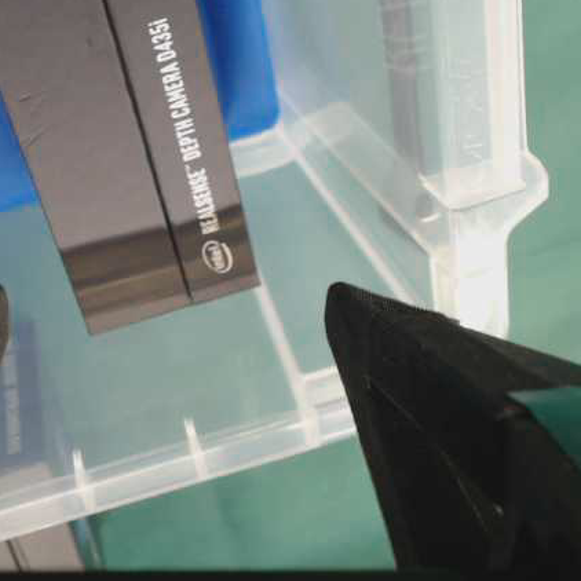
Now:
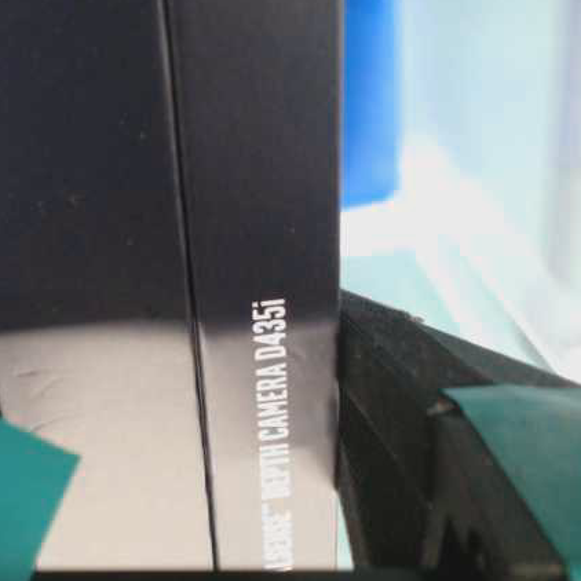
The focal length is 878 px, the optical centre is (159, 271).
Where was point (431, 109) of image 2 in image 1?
[301, 38]
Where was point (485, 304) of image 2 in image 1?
[359, 198]
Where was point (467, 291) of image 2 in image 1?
[345, 190]
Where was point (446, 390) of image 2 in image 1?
on the gripper
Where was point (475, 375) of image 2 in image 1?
on the gripper
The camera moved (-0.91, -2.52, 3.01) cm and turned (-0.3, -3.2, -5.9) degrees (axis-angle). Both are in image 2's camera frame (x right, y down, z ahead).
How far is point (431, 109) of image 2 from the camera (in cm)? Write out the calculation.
In image 1: (301, 38)
Lens distortion: small
Without the rotation = (301, 38) rotated by (0.3, 3.2, 5.9) degrees = (376, 49)
Parallax in y = 49 - 109 = -60 px
Pixels from centre = 49 - 271 = -222 px
Depth = (focal length * move down - pixels from centre * move ahead) / parallax = (878 * (-2.52) - (-222) * 3.01) / (-60) = (-2212.56 - (-668.22)) / (-60) = -1544.34 / (-60) = 25.7 cm
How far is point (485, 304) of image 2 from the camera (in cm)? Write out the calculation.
In image 1: (359, 198)
Lens distortion: small
Without the rotation = (359, 198) rotated by (0.3, 3.2, 5.9) degrees = (418, 216)
Parallax in y = 216 - 304 = -88 px
Pixels from centre = 216 - 271 = -55 px
Depth = (focal length * move down - pixels from centre * move ahead) / parallax = (878 * (-2.52) - (-55) * 3.01) / (-88) = (-2212.56 - (-165.55)) / (-88) = -2047.01 / (-88) = 23.3 cm
